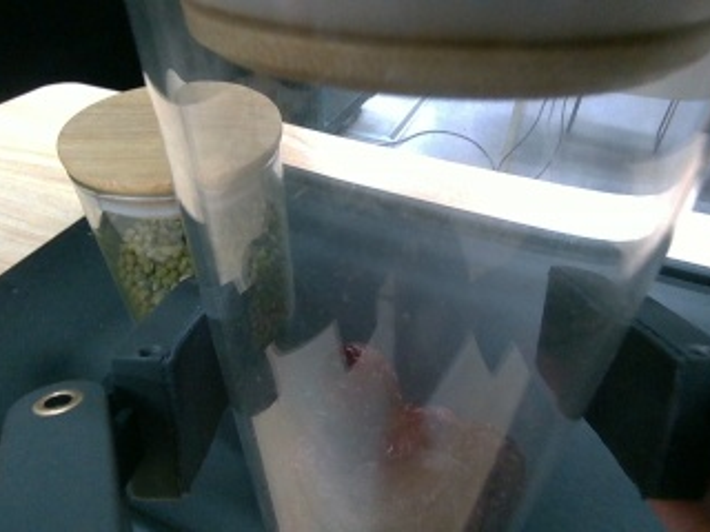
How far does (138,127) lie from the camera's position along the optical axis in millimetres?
156

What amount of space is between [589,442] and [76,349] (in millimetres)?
199

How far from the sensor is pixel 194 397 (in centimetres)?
7.6

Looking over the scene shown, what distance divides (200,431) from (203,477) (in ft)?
0.303

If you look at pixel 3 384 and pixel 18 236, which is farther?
pixel 18 236

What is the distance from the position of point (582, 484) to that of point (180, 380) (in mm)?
142

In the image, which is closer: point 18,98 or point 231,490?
point 231,490

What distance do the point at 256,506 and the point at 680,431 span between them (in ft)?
0.410

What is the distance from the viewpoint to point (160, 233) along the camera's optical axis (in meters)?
0.149

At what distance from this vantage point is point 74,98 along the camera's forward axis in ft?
1.328

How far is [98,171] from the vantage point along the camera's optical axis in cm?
13.7

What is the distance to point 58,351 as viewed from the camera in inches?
7.66

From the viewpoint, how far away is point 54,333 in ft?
0.662

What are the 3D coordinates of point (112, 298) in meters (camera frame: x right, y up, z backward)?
(-0.109, -0.015, -0.217)

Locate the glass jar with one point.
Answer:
(442, 333)

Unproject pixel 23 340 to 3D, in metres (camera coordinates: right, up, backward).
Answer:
(-0.137, -0.031, -0.199)

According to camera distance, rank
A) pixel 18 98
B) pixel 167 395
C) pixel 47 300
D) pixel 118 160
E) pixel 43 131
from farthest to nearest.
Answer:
1. pixel 18 98
2. pixel 43 131
3. pixel 47 300
4. pixel 118 160
5. pixel 167 395

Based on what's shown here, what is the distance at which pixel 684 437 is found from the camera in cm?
6.8
